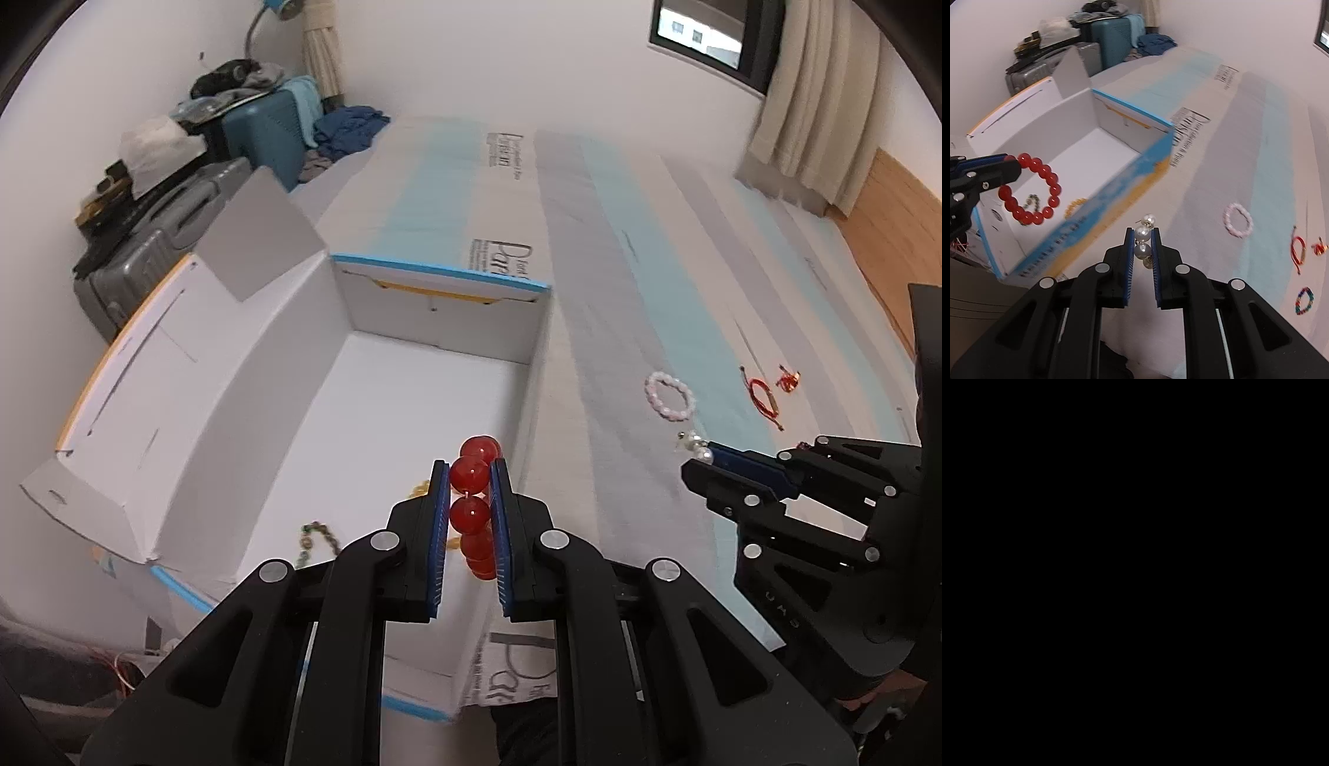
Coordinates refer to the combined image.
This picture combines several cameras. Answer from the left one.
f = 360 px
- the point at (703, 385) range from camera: 41.5 centimetres.
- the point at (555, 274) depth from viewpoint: 53.8 centimetres.
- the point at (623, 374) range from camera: 41.8 centimetres.
